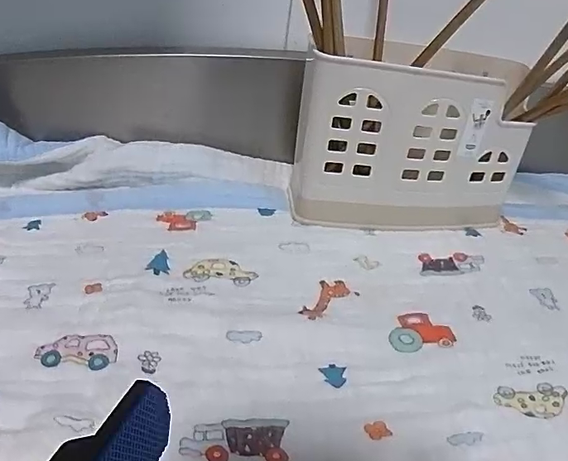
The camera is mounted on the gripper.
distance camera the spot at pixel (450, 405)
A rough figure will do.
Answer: I'd estimate 0.27 meters.
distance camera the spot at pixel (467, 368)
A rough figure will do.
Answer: I'd estimate 0.29 meters.
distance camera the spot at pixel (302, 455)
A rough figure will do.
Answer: I'd estimate 0.24 meters.
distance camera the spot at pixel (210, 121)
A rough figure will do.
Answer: I'd estimate 0.45 meters.
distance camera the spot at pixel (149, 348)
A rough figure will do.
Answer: I'd estimate 0.29 meters.
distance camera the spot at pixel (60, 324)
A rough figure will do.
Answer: I'd estimate 0.30 meters.
